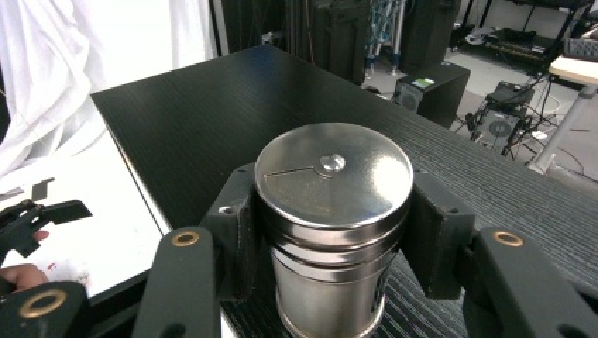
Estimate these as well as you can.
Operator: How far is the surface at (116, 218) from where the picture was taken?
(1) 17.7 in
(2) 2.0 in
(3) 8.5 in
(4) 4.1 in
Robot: (1)
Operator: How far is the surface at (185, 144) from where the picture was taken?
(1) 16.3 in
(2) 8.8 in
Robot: (2)
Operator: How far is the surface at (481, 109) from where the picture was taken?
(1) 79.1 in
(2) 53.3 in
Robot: (2)
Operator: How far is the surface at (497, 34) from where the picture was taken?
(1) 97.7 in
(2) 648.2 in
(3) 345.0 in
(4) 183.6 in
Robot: (1)
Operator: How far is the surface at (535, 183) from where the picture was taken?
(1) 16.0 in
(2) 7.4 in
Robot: (2)
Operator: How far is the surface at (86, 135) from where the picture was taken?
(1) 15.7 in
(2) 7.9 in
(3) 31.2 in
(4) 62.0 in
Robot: (4)
